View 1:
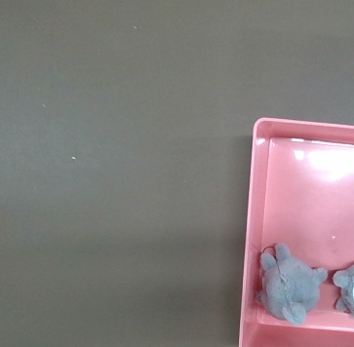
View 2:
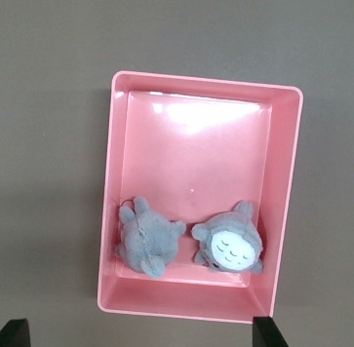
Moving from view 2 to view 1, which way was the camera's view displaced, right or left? Left.
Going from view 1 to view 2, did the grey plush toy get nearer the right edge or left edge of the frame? Left edge.
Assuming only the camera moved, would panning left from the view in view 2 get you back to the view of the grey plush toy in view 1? Yes.
